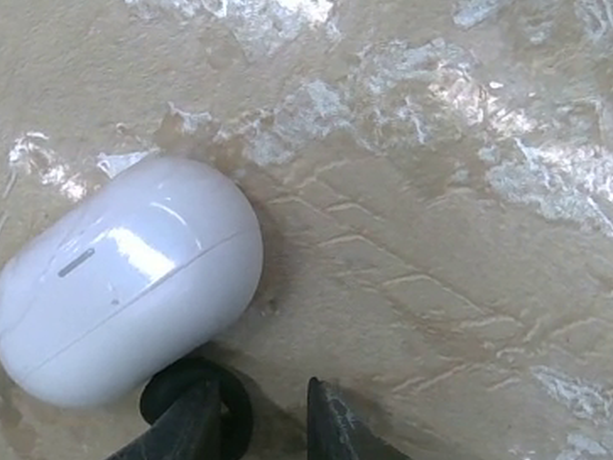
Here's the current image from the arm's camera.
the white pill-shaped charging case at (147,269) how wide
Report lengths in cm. 3.8
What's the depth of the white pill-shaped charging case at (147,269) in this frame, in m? 0.132
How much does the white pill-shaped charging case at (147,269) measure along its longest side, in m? 0.064
